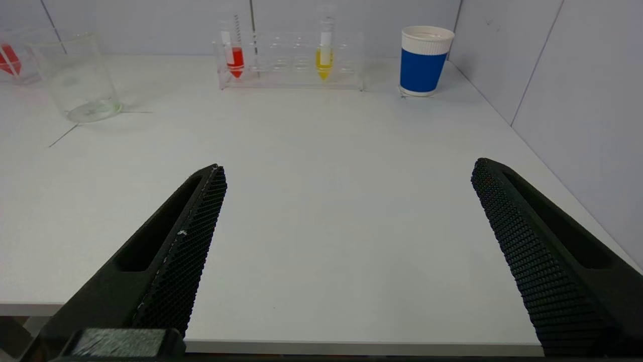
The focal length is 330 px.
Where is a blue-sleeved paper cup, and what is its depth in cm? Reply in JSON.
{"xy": [425, 39], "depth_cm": 45.9}
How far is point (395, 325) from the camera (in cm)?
22.1
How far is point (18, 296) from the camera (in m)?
0.234
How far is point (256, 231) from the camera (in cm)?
28.9
